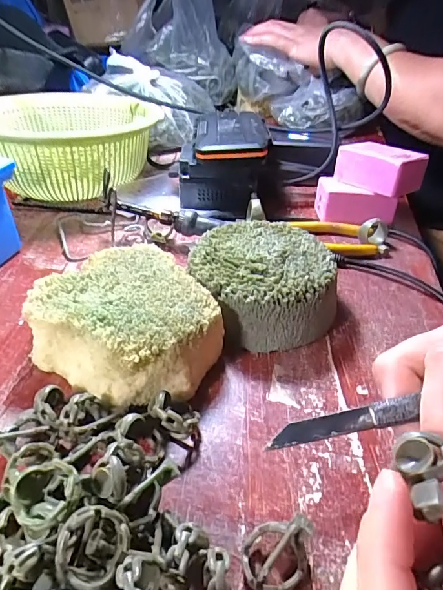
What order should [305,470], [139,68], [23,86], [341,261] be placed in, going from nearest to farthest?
1. [305,470]
2. [341,261]
3. [23,86]
4. [139,68]

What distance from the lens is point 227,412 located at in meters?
0.233

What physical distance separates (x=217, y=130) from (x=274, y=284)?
22.9 cm

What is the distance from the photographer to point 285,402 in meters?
0.239

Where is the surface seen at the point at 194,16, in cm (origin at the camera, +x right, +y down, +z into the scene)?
(-4.1, -42.6, 62.4)

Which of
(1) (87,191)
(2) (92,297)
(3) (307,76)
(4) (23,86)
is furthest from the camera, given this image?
(3) (307,76)

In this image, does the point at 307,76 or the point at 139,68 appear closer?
the point at 139,68

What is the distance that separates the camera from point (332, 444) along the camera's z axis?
216 millimetres

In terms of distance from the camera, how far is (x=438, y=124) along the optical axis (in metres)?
0.448

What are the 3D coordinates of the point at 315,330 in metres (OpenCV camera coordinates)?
(0.063, 0.023, 0.272)

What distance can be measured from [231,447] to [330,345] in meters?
0.103

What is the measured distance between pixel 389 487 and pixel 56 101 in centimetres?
53.7

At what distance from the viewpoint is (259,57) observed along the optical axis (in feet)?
1.890

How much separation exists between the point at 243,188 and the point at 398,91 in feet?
0.759

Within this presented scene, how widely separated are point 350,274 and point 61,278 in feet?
0.740

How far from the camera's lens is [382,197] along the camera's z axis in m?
0.376

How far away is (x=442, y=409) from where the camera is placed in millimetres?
128

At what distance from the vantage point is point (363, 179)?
1.254ft

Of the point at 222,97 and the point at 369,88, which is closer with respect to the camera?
the point at 369,88

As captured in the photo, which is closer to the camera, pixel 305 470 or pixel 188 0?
pixel 305 470

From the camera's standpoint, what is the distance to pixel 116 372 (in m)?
0.220

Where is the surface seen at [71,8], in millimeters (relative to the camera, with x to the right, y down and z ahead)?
(-273, -522, 742)
